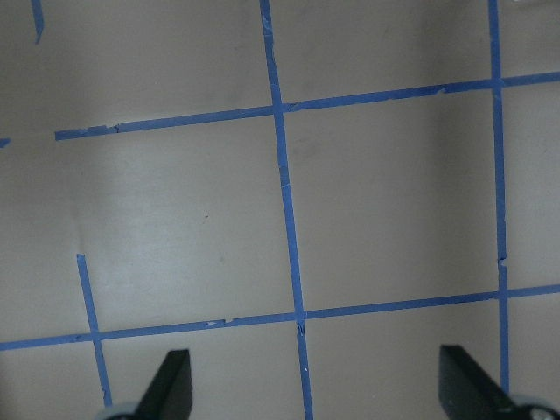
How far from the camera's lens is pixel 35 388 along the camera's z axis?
0.503m

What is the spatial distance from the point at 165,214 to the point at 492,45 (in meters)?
0.402

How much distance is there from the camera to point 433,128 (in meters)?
0.447

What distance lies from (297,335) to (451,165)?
265 mm

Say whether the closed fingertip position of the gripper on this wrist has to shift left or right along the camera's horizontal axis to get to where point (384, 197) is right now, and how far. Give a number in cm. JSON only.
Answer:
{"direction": "right", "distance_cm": 10.4}

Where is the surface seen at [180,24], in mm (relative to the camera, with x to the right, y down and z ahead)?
(-108, -198, 434)

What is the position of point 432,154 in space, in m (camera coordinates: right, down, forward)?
(0.167, -0.062, 0.452)

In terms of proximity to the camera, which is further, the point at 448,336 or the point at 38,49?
the point at 448,336

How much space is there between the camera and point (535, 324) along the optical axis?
48.1 centimetres

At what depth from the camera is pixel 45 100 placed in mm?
447

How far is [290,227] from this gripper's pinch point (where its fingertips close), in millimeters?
309

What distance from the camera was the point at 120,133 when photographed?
453 mm

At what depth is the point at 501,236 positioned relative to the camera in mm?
465

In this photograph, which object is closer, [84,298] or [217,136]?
[217,136]

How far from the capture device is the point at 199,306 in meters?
0.483

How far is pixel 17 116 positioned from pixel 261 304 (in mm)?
346

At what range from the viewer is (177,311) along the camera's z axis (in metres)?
0.485

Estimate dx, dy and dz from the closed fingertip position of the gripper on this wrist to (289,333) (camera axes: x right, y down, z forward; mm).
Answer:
(-3, 91, 327)

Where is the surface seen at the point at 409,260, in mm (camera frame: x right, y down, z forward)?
(148, 58, 471)

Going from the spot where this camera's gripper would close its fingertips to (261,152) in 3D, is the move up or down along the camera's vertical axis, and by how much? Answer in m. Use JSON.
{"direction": "up", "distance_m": 0.122}

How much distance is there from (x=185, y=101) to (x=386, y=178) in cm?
23.9

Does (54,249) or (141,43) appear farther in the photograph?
(54,249)

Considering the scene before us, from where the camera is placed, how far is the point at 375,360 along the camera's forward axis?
491 millimetres

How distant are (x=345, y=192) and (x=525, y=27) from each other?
0.844 feet
